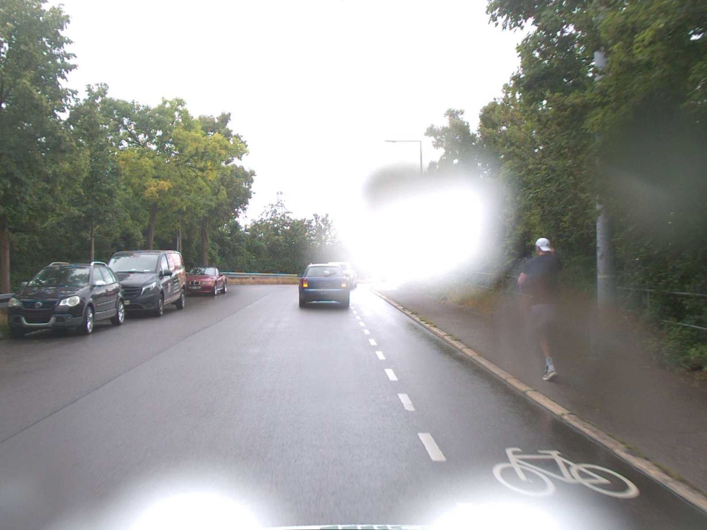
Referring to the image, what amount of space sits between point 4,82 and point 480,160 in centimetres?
1293

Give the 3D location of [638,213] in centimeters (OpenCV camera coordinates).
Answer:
(397, -69, 1001)

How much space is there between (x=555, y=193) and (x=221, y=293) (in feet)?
75.6

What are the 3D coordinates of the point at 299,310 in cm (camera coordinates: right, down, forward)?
(-178, 142, 2347)

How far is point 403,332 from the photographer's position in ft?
53.7

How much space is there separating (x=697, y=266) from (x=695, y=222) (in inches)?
26.9

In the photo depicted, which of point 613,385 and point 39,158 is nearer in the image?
point 613,385

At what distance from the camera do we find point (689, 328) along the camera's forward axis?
34.6ft

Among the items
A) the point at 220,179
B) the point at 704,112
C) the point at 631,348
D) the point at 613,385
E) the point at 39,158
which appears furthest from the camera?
the point at 220,179

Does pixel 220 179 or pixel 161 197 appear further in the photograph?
pixel 220 179

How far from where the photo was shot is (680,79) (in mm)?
8539

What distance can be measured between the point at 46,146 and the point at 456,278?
50.8 ft

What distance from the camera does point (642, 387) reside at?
890 cm

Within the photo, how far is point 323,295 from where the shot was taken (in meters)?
23.2

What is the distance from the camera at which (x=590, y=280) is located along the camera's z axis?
46.3 ft

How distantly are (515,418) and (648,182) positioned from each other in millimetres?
3457

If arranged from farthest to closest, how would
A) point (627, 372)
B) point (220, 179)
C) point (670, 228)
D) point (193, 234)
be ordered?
1. point (193, 234)
2. point (220, 179)
3. point (670, 228)
4. point (627, 372)

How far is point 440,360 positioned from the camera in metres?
11.8

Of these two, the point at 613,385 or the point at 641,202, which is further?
the point at 641,202

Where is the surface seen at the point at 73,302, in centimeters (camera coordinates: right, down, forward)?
(-592, 75, 1494)

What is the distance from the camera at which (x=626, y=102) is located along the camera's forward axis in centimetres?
951

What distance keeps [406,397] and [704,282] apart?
14.3 feet

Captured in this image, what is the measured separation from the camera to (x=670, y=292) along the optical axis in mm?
10865
